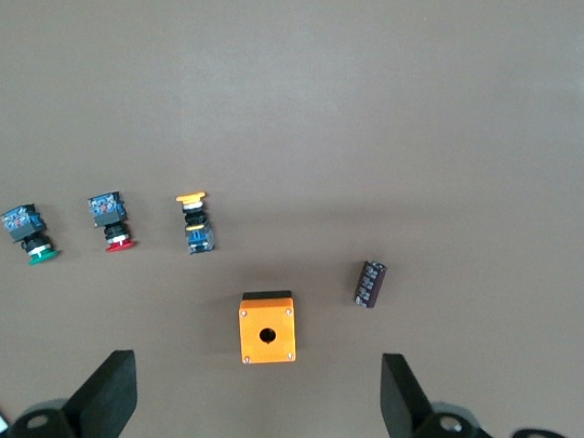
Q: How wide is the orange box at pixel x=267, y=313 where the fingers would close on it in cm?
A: 7.0
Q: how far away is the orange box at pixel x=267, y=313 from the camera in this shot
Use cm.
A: 55.4
